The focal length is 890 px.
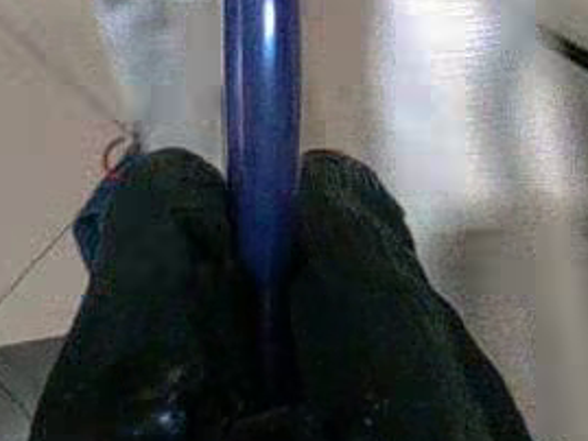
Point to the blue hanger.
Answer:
(259, 31)

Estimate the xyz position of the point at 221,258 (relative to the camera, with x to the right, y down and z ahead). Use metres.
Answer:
(-0.006, 0.003, 0.073)

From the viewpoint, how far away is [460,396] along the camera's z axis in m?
0.07

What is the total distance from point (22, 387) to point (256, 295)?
1.150 ft

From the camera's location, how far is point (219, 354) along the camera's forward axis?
0.07 meters

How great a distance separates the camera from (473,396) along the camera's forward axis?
7.0cm

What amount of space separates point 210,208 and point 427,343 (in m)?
0.02

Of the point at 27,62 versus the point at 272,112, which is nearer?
the point at 272,112

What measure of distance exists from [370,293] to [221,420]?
0.66 inches

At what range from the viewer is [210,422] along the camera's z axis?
63mm

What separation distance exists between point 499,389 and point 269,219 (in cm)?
2.3

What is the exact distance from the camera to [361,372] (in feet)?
0.22

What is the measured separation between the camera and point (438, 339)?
0.07m

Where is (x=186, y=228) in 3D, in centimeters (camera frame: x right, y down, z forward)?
(-0.9, 0.1, 7.4)

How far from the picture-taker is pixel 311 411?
0.06 meters

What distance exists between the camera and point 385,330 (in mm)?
69
